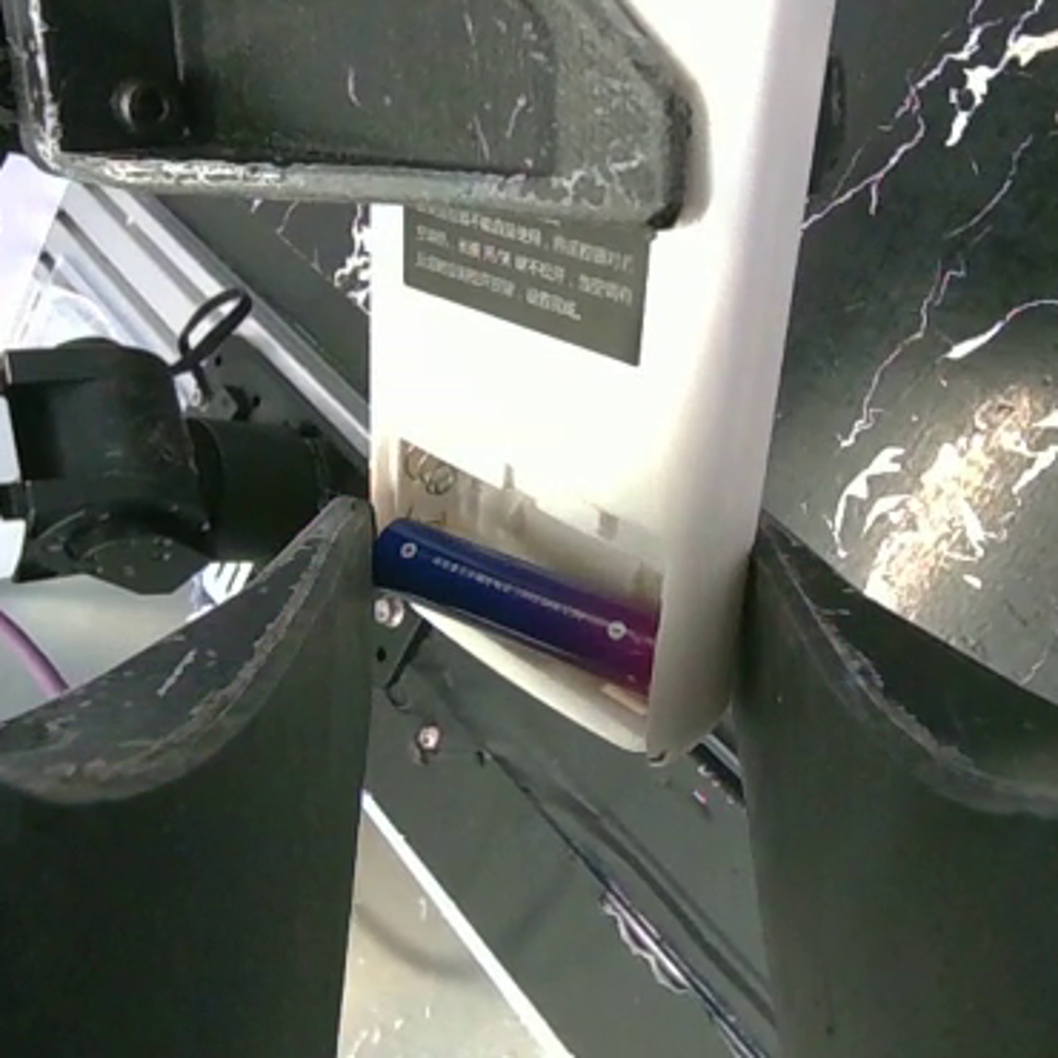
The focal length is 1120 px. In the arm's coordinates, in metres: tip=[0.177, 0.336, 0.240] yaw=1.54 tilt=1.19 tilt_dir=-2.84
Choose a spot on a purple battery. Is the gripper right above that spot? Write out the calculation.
Purple battery: at (599, 633)
Going straight down, the gripper lands at: (561, 535)
Error right in the picture ≈ 0.016 m
Error up in the picture ≈ -0.012 m
Picture right, in the arm's axes = (cos(yaw), sin(yaw)) = (cos(1.54), sin(1.54)) = (0.031, 1.000)
Picture up, in the arm's axes = (-sin(yaw), cos(yaw)) = (-1.000, 0.031)
Move = error right · picture right + error up · picture up = 0.016 · (0.031, 1.000) + (-0.012) · (-1.000, 0.031) = (0.012, 0.016) m
Target = tip + move = (0.177, 0.336) + (0.012, 0.016) = (0.189, 0.352) m
Length of the move = √(0.012² + 0.016²) = 0.02000 m
Lined up (within 0.02 m)? 0.02000 ≥ 0.02, so no
